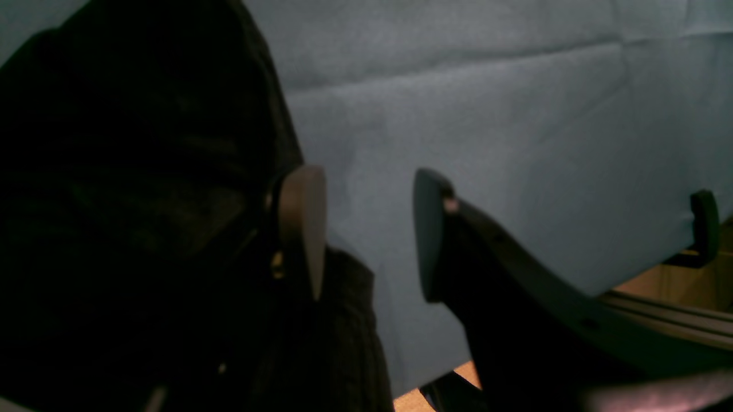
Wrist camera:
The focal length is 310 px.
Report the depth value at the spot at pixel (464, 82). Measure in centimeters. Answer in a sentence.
Measured from the camera, the spot at pixel (464, 82) is 18.6 centimeters away.
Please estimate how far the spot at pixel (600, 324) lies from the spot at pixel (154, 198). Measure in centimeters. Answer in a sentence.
The distance separating the spot at pixel (600, 324) and the spot at pixel (154, 198) is roughly 12.7 centimeters.
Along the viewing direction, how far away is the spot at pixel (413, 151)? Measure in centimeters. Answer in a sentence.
The camera sees the spot at pixel (413, 151) at a depth of 17.4 centimeters.
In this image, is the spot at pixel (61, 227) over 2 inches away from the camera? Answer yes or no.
yes
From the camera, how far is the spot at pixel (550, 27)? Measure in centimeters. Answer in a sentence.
From the viewpoint of this photo, the spot at pixel (550, 27) is 20.7 centimeters away.
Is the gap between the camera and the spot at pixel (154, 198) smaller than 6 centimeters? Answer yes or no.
no
